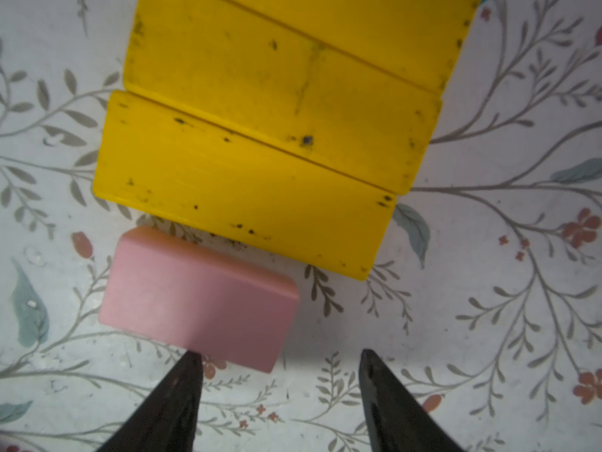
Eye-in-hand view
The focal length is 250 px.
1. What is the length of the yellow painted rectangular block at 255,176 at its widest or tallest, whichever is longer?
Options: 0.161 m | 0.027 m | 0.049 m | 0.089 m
0.089 m
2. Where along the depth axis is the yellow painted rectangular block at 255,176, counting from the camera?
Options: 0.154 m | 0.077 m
0.077 m
